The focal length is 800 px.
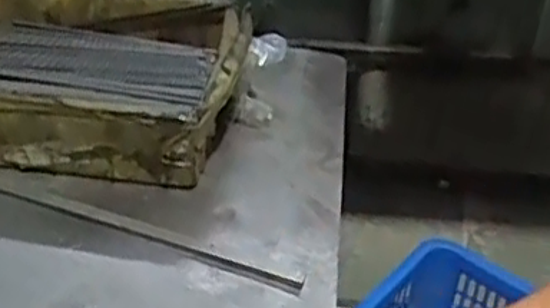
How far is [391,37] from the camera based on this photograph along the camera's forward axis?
81.41 inches

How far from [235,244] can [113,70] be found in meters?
0.184

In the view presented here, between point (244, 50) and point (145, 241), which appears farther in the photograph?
point (244, 50)

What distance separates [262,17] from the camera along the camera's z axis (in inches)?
81.38

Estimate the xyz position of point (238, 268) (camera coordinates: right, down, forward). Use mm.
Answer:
(-26, 80, 559)

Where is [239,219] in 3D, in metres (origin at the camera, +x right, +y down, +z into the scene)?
(-0.027, 0.050, 0.606)

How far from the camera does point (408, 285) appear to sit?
3.656ft

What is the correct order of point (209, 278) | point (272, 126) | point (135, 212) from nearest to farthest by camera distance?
point (209, 278), point (135, 212), point (272, 126)

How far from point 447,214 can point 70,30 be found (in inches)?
39.54

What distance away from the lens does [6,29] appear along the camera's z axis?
705mm

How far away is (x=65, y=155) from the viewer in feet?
2.002

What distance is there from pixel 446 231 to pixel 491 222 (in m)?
0.097

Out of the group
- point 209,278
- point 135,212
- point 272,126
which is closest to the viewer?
point 209,278

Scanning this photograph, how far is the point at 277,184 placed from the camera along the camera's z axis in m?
0.628

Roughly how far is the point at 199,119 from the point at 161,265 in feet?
0.351

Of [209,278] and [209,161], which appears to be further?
[209,161]

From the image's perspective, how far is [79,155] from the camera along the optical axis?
60.8cm

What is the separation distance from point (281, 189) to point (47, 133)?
0.600 feet

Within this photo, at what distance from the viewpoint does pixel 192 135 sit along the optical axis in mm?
582

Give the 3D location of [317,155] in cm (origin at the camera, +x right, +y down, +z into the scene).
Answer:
(3.5, 0.1, 65.7)

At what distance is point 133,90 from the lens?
25.46 inches

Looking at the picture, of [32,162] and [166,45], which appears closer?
[32,162]

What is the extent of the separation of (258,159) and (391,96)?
100.4cm
